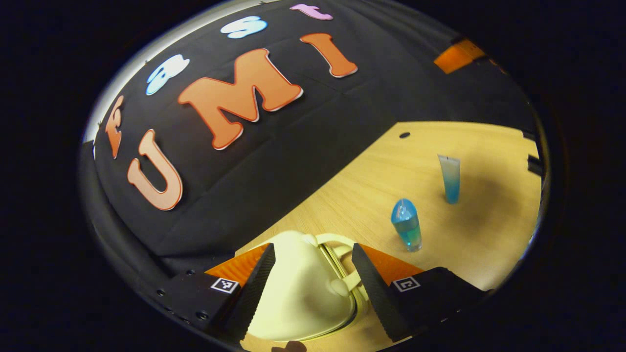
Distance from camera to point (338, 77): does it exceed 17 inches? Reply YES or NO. YES.
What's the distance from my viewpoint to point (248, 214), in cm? 59.9 centimetres.
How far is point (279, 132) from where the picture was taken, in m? 0.534 metres.
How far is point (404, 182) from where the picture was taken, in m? 0.424 metres.
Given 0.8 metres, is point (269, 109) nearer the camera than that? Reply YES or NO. YES.
